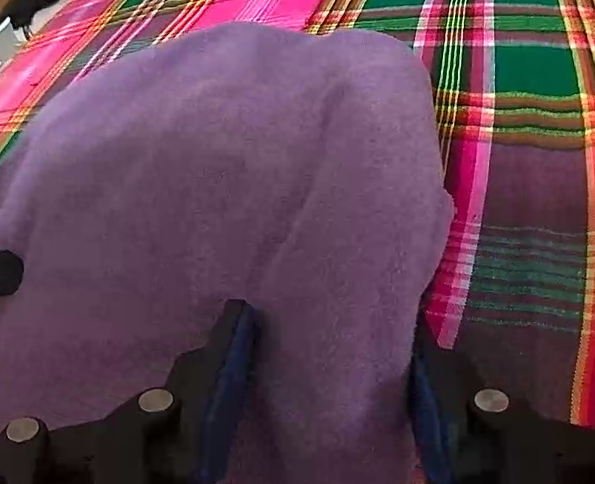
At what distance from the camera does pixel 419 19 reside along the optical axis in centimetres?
21.1

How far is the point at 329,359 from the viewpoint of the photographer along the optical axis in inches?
3.90

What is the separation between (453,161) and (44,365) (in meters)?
0.16

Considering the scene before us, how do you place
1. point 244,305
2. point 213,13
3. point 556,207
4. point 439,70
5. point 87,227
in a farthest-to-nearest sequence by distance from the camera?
point 213,13
point 439,70
point 87,227
point 556,207
point 244,305

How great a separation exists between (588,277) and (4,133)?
1.339ft

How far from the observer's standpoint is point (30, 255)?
0.17 m

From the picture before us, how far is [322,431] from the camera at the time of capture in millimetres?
94

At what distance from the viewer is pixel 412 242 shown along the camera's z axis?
10.9 centimetres

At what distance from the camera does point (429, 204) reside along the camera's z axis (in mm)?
115

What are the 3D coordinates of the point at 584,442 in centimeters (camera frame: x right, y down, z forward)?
(5.1, 3.8, 6.5)

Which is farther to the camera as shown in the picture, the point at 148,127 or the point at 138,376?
the point at 148,127

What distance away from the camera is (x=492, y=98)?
16.6 cm

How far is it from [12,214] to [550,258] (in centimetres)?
21.5

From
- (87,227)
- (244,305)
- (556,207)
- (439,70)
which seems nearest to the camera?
(244,305)

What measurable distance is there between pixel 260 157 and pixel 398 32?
12.4cm

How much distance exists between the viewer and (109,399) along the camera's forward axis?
0.12 m

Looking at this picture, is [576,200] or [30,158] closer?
[576,200]

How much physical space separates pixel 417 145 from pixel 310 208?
0.113 feet

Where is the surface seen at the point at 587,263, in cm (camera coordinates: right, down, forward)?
(8.8, 0.9, 11.8)

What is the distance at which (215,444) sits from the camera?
0.08 meters

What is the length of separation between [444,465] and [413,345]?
0.110ft

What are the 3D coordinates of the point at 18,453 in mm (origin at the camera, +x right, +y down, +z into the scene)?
(-49, 38, 62)

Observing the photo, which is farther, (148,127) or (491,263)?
(148,127)
